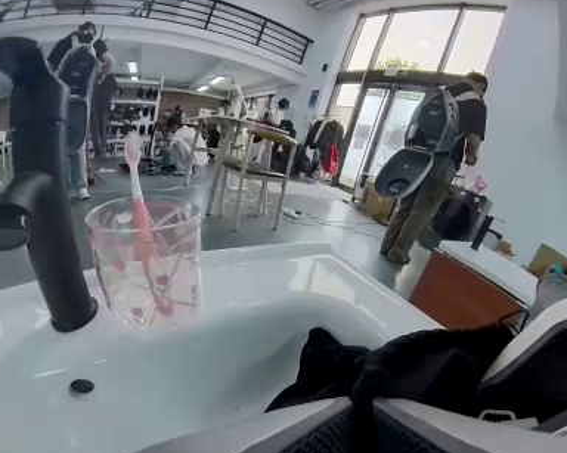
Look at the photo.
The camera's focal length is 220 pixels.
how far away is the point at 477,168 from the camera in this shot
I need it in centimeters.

Approximately 230.7 centimeters.

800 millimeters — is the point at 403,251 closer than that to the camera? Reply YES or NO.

NO.

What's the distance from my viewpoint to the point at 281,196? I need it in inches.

Approximately 70.1 inches.

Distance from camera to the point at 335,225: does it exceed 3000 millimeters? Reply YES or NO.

NO.

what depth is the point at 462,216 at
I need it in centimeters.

Approximately 206.5 centimeters.

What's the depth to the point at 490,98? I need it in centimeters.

Approximately 218.0 centimeters.

